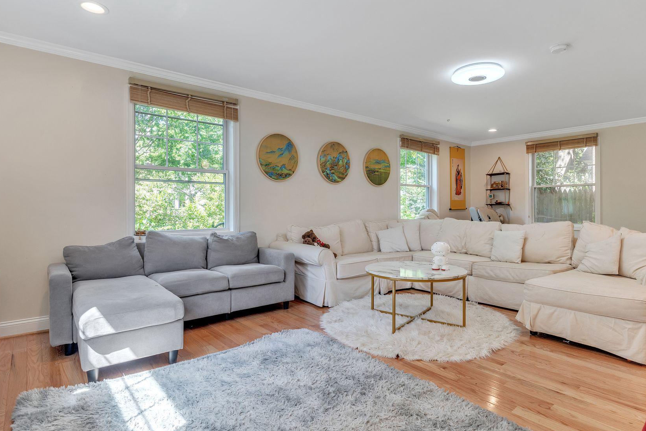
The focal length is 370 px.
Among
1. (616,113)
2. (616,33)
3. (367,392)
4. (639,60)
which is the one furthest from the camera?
(616,113)

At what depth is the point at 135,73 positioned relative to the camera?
3535 millimetres

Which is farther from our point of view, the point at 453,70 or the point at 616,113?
the point at 616,113

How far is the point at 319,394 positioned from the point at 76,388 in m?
1.42

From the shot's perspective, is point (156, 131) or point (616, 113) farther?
point (616, 113)

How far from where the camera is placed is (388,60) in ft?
10.8

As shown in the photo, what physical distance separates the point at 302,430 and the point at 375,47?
9.16 feet

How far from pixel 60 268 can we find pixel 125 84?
1753 mm

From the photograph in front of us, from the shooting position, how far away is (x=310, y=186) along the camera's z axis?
494 centimetres

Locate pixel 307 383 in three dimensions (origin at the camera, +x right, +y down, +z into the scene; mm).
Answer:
(-91, 1009, 2245)

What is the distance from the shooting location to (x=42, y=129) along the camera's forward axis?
10.3 ft

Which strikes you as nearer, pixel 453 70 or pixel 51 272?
pixel 51 272

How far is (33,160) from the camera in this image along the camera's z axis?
309 centimetres

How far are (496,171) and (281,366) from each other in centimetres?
607

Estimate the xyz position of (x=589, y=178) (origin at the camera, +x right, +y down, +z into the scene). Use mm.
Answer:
(4367, -603, 5864)

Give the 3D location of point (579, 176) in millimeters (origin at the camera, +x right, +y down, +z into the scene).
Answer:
(4274, -653, 5971)

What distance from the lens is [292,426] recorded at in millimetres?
1824

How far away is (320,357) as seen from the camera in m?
2.62

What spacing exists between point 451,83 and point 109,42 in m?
3.25

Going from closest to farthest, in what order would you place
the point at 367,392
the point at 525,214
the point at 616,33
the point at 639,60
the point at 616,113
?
1. the point at 367,392
2. the point at 616,33
3. the point at 639,60
4. the point at 616,113
5. the point at 525,214

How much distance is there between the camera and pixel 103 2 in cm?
241

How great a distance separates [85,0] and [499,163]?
670 centimetres

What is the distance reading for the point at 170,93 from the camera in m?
3.70
